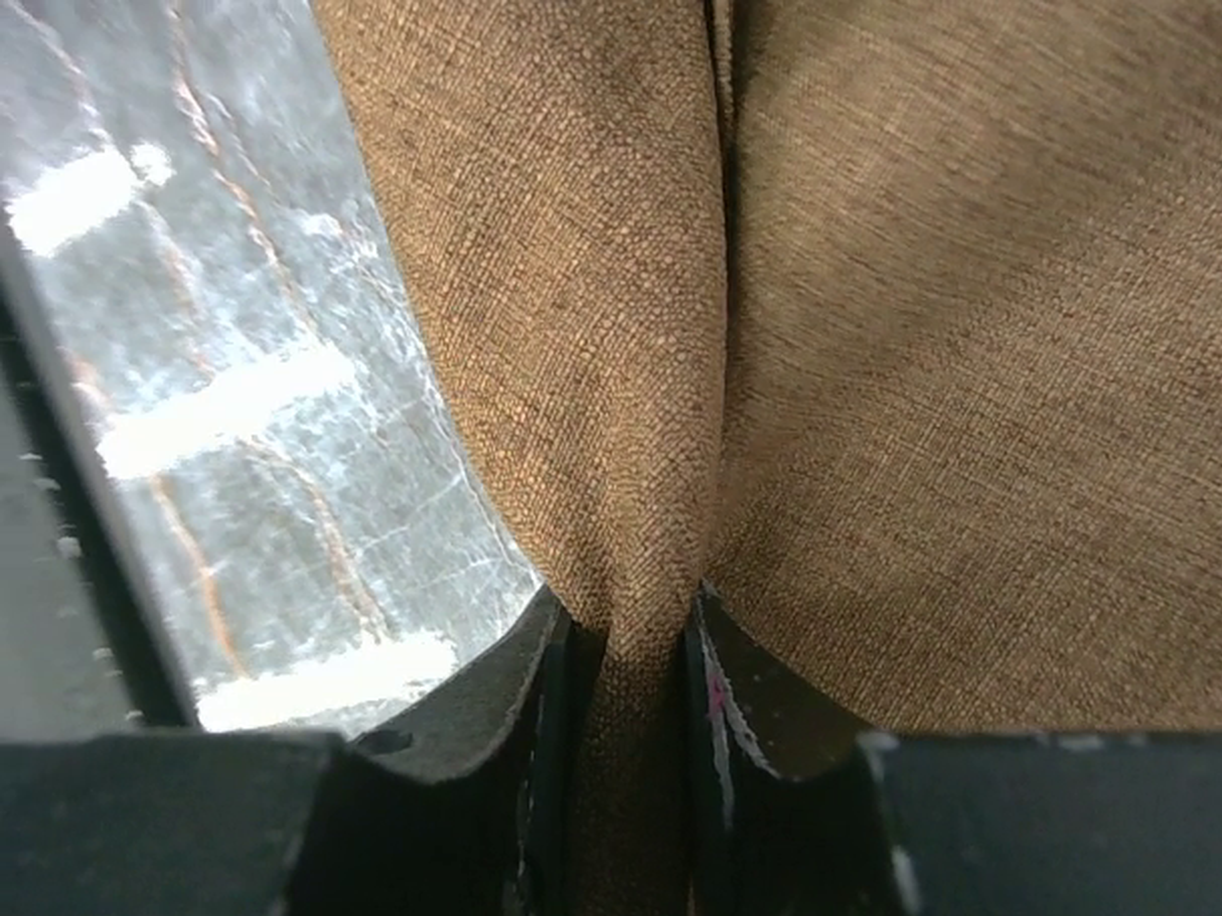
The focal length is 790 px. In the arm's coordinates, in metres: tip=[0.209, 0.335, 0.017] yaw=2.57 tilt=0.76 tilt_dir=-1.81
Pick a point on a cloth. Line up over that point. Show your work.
Cloth: pixel (866, 313)
Going straight down, the gripper lands at: (640, 586)
Error right in the picture ≈ 0.042 m
Error up in the picture ≈ 0.052 m
Picture right, in the arm's axes = (cos(yaw), sin(yaw)) = (cos(2.57), sin(2.57)) = (-0.841, 0.541)
Picture up, in the arm's axes = (-sin(yaw), cos(yaw)) = (-0.541, -0.841)
Move = error right * picture right + error up * picture up = 0.042 * (-0.841, 0.541) + 0.052 * (-0.541, -0.841) = (-0.063, -0.021) m
Goal = tip + move = (0.209, 0.335) + (-0.063, -0.021) = (0.146, 0.314) m
Length of the move = sqrt((-0.063)^2 + (-0.021)^2) = 0.066 m
Lined up already (within 0.02 m)? 0.066 >= 0.02, so no
